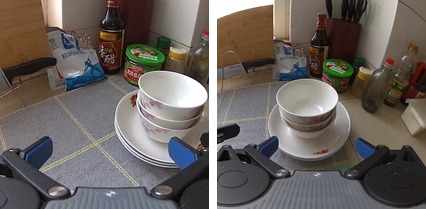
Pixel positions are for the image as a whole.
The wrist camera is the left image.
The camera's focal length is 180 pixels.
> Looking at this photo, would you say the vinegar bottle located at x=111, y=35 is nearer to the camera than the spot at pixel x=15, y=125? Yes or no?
No
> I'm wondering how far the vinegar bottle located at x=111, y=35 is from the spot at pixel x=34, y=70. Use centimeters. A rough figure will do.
21
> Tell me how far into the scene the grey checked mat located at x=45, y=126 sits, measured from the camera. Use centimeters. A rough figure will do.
33
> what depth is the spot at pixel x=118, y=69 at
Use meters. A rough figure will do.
0.50
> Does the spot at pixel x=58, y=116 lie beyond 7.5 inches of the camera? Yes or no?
Yes
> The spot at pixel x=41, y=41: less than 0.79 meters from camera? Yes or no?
Yes
